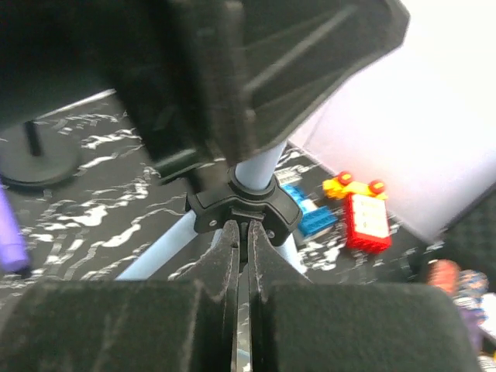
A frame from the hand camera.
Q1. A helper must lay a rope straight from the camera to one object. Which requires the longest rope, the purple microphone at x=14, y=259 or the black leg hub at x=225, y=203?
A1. the purple microphone

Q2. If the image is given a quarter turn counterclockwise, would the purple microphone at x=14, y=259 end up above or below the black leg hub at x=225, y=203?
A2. below

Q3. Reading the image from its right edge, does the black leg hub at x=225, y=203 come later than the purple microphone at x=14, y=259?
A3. no

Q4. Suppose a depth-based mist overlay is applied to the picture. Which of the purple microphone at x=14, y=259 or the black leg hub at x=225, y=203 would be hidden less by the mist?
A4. the black leg hub

